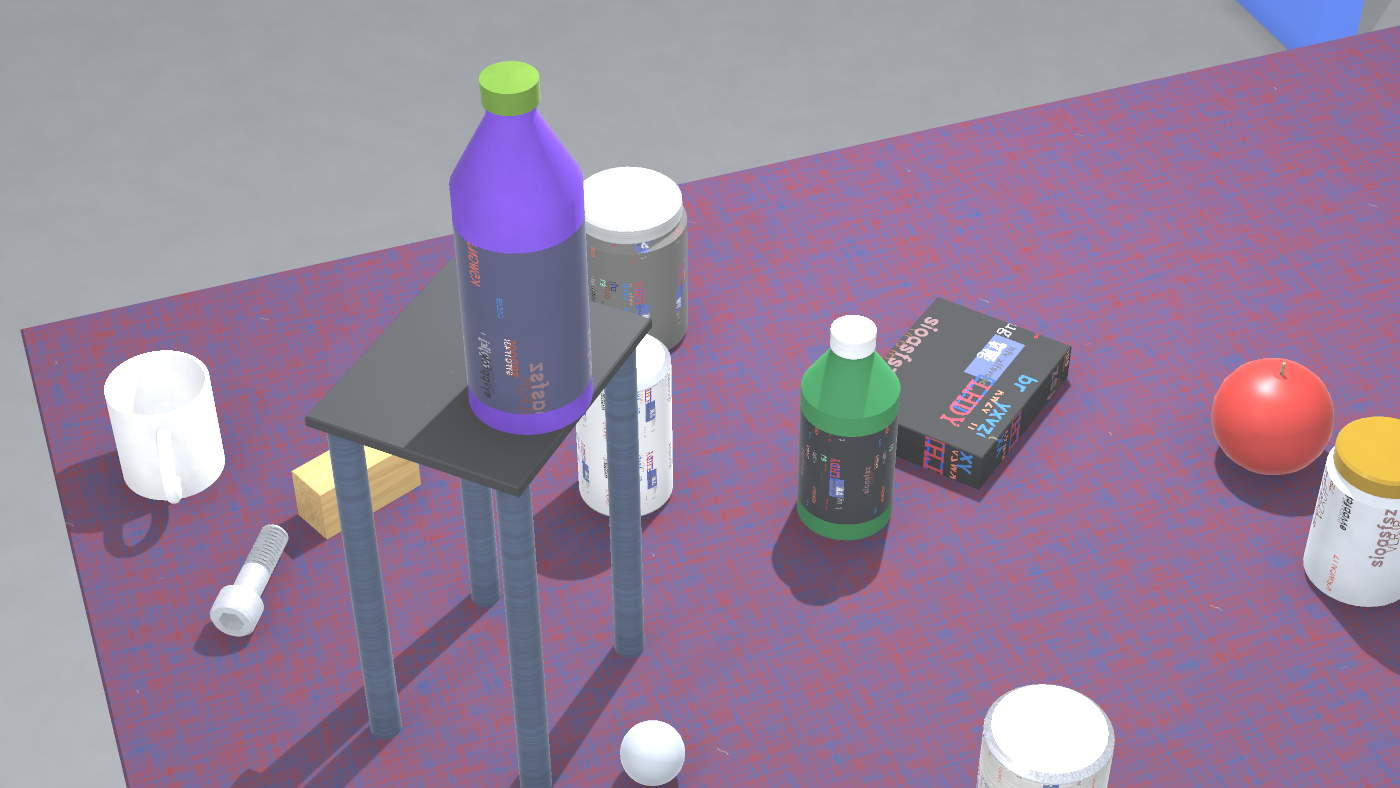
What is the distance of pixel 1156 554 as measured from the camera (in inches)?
60.85

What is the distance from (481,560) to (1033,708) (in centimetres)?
38.9

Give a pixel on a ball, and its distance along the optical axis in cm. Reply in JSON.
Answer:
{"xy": [652, 753], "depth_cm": 136.9}

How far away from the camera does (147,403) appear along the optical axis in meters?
1.614

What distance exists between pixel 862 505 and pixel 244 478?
1.440ft

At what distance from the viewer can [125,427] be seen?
1.551 metres

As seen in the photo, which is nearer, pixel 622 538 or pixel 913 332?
pixel 622 538

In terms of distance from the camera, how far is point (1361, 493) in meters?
1.447

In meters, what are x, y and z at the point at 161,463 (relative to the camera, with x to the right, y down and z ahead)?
(-0.363, 0.047, 1.529)

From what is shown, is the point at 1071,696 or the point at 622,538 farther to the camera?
the point at 622,538

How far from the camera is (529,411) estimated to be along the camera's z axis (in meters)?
1.225

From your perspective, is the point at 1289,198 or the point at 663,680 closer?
the point at 663,680

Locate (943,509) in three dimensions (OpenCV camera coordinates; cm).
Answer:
(17.0, 8.1, 158.0)

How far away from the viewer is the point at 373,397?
4.136 feet

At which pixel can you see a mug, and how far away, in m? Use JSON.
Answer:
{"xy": [168, 440], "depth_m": 1.536}

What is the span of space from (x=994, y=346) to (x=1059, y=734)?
17.57 inches

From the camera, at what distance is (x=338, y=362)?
5.586 feet

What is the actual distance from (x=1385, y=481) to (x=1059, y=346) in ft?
0.988

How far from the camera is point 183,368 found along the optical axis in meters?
1.597
